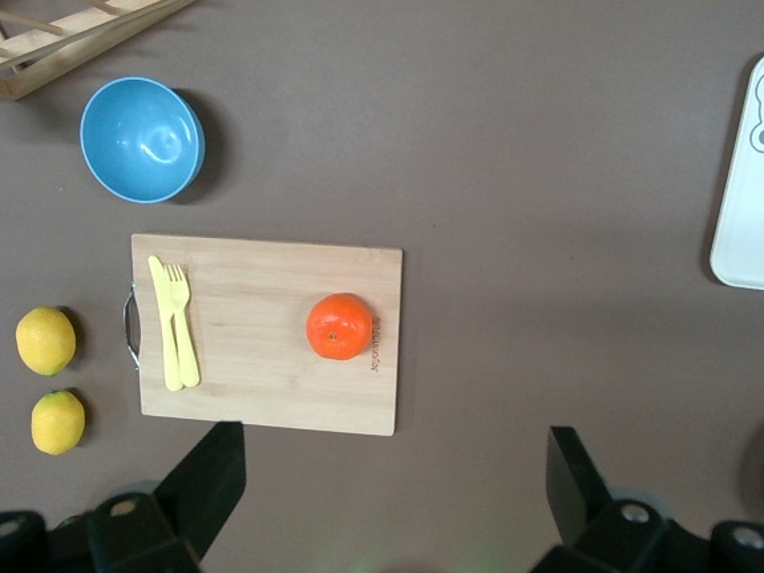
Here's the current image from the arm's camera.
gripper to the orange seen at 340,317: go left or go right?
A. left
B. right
A
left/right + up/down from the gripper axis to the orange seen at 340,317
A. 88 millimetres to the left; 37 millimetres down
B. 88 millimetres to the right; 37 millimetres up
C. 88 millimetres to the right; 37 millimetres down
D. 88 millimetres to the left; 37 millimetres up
A
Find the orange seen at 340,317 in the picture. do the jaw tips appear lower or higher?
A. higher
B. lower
B
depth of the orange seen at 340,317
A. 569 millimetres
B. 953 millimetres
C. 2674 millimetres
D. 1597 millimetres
A
